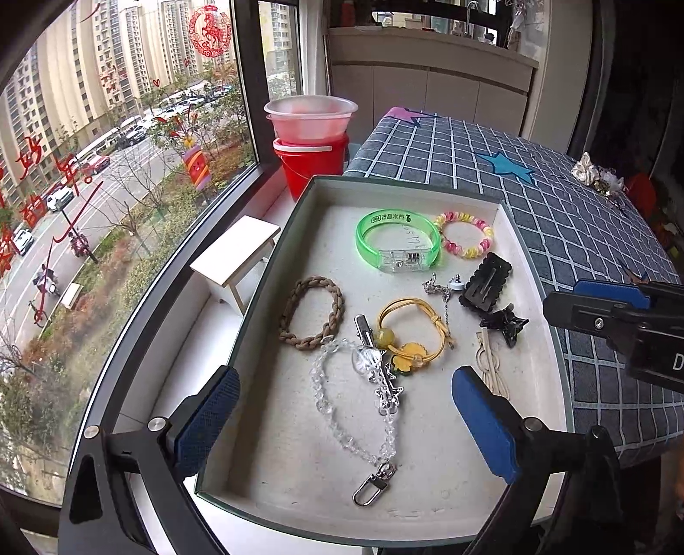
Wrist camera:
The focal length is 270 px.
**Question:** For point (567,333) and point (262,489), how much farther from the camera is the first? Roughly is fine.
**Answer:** 60 millimetres

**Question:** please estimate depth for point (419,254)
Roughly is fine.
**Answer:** 208 millimetres

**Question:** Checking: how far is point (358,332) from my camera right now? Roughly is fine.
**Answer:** 177 millimetres

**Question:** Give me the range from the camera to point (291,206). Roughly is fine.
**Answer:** 1259 millimetres

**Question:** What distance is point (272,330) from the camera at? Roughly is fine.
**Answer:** 179 millimetres

